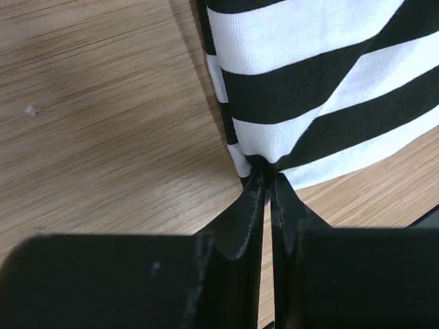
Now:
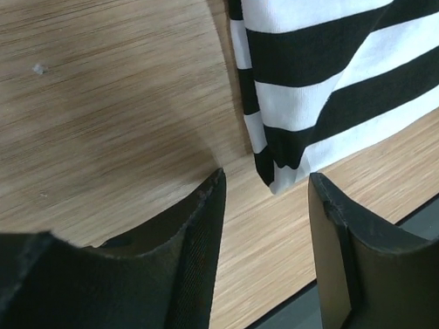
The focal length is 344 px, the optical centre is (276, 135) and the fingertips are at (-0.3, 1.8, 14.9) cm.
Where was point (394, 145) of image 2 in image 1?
[397, 159]
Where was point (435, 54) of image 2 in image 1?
[434, 74]
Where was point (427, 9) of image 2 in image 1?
[423, 29]
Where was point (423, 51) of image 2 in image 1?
[420, 73]
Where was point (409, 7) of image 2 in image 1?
[403, 28]
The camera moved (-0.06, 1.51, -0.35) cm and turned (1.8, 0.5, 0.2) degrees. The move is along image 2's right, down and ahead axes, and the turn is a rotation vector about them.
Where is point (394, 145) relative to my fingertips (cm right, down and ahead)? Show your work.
Match in image 1: (397, 159)
Lens distortion: small
Without the rotation = (397, 159) rotated by (-1.8, -0.5, -0.2) degrees = (394, 169)
Parallax in y = 169 − 145 = 24 px
Pixels from centre = 169 − 135 = 34 px
Depth = (focal length × move down − pixels from centre × move ahead) ÷ parallax = (344 × 1.51 − 34 × (-0.35)) ÷ 24 = (519.44 − (-11.9)) ÷ 24 = 531.34 ÷ 24 = 22.1 cm
Right of the camera = (x − centre x) × depth ÷ focal length = (394 − 276) × 22.1 ÷ 344 = 7.6 cm
Down from the camera = (y − centre y) × depth ÷ focal length = (145 − 135) × 22.1 ÷ 344 = 0.6 cm
Offset = (right, down, depth) − fingertips = (7.6, 0.6, 22.1) − (-0.3, 1.8, 14.9) = (7.9, -1.2, 7.2) cm
Would the fingertips close on that exact spot? no
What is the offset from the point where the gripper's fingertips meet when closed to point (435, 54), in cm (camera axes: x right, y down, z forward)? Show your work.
Match in image 1: (434, 74)
Lens distortion: small
Without the rotation = (434, 74) rotated by (-1.8, -0.5, -0.2) degrees = (429, 85)
Parallax in y = 85 − 54 = 31 px
Pixels from centre = 85 − 135 = -50 px
Depth = (focal length × move down − pixels from centre × move ahead) ÷ parallax = (344 × 1.51 − (-50) × (-0.35)) ÷ 31 = (519.44 − 17.5) ÷ 31 = 501.94 ÷ 31 = 16.2 cm
Right of the camera = (x − centre x) × depth ÷ focal length = (435 − 276) × 16.2 ÷ 344 = 7.5 cm
Down from the camera = (y − centre y) × depth ÷ focal length = (54 − 135) × 16.2 ÷ 344 = -3.8 cm
Offset = (right, down, depth) − fingertips = (7.5, -3.8, 16.2) − (-0.3, 1.8, 14.9) = (7.8, -5.6, 1.3) cm
Would the fingertips close on that exact spot? no
